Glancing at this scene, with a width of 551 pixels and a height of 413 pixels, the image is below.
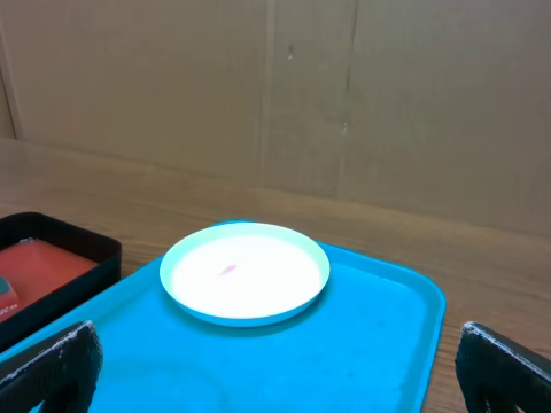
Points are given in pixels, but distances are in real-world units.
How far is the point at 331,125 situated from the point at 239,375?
16.46 inches

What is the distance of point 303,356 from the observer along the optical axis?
12.72 inches

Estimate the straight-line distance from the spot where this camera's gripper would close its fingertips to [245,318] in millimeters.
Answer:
259

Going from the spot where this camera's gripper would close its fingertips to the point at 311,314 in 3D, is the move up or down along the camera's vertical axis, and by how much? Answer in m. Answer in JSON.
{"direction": "down", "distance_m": 0.073}

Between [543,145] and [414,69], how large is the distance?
0.200 m

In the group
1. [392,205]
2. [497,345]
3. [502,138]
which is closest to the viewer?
[497,345]

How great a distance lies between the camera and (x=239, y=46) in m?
0.614

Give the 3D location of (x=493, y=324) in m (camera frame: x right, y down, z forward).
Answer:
(0.218, 0.118, 0.369)

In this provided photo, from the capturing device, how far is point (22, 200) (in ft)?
1.968

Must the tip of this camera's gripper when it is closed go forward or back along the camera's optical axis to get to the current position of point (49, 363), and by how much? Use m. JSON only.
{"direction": "back", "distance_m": 0.020}

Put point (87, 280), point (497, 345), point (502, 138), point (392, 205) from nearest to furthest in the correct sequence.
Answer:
point (497, 345) → point (87, 280) → point (502, 138) → point (392, 205)

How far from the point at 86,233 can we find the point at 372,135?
42.3 cm

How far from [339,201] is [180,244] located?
29.1 centimetres

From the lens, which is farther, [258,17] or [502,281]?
[258,17]

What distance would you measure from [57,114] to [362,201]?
703mm

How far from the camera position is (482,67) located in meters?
0.490

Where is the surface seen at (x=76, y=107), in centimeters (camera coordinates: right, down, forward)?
(-43.4, -21.7, 80.8)

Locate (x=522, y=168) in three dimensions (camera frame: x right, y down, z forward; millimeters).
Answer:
(345, -54, 513)

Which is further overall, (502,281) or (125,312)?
(502,281)

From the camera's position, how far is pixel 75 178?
27.39 inches

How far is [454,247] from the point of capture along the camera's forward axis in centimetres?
50.4

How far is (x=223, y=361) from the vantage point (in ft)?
1.034

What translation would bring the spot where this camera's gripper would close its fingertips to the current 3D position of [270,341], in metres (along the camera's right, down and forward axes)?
(-0.005, 0.088, 0.242)

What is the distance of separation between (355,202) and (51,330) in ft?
1.512

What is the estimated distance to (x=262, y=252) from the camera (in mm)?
462

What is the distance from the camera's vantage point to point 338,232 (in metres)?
0.532
